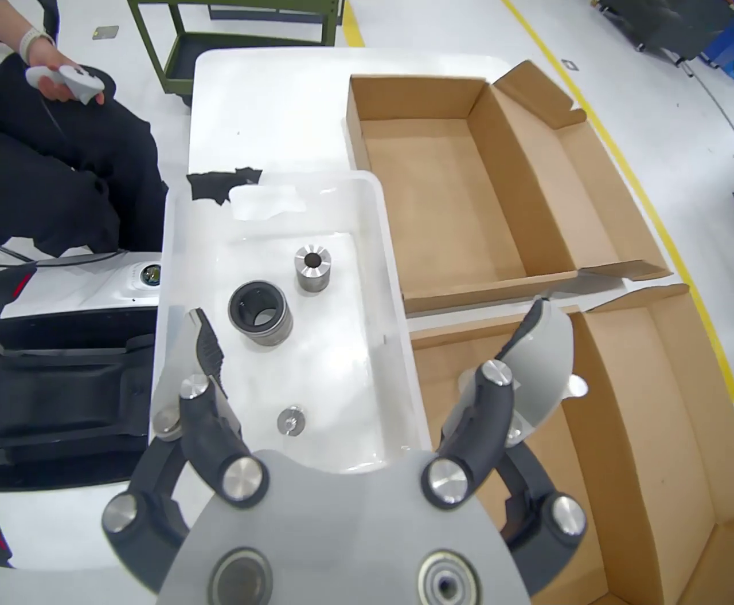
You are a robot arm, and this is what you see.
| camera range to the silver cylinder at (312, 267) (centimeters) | 29.4 |
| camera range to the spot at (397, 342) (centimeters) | 23.0 |
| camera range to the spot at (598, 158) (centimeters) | 43.7 |
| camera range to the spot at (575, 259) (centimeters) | 29.8 |
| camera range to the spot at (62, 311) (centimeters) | 48.8 |
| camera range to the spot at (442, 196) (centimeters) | 38.6 |
